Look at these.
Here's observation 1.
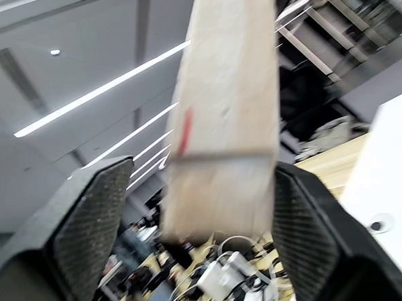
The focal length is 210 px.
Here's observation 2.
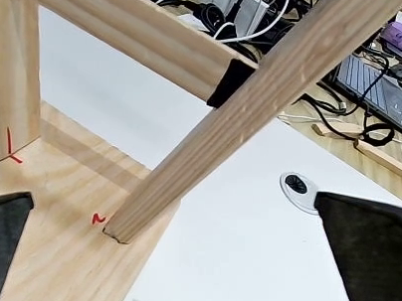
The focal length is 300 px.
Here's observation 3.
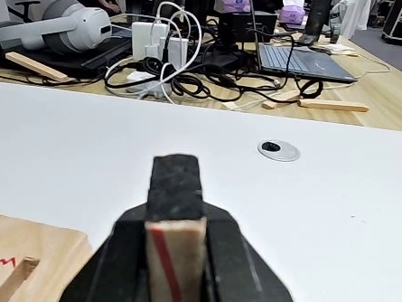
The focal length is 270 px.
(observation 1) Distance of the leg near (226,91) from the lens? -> 92 mm
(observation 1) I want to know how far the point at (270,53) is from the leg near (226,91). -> 27 mm
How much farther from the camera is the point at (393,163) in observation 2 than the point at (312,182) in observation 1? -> 415 mm
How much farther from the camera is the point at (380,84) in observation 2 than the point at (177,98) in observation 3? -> 232 mm
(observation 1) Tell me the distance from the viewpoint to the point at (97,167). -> 73 mm
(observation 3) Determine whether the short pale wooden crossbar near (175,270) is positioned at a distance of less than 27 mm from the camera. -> No
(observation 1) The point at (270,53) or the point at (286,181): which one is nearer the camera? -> The point at (286,181)
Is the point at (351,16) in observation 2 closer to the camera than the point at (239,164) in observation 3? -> Yes
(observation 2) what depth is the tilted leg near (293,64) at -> 112 mm
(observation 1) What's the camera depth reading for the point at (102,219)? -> 68 mm
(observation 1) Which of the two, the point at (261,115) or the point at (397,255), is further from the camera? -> The point at (397,255)
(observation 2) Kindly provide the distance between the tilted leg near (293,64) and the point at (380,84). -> 783 mm
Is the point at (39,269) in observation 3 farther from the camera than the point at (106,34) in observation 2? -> Yes
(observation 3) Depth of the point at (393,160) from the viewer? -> 394 mm
